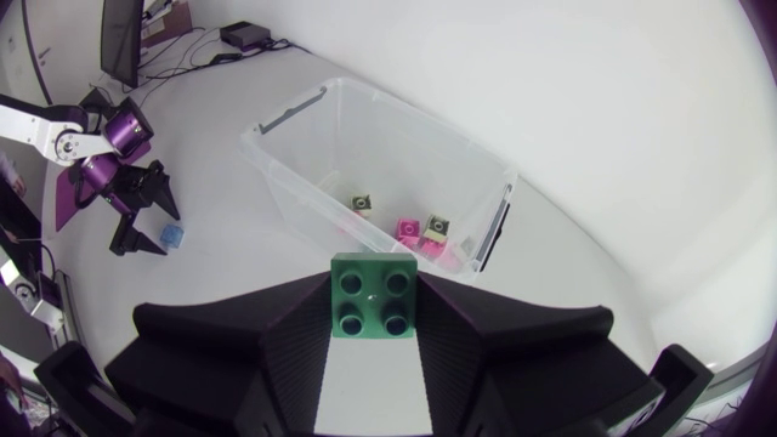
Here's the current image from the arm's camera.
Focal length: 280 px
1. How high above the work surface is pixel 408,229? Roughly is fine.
2 cm
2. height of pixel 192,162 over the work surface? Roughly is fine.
0 cm
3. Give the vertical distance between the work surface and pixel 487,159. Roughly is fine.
17 cm
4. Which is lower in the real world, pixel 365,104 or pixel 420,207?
pixel 420,207
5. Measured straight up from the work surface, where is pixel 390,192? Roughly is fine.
2 cm
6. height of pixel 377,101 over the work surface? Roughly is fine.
17 cm
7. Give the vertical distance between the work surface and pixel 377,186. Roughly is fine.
2 cm
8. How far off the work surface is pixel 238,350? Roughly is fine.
32 cm
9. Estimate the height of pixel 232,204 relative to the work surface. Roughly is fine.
0 cm
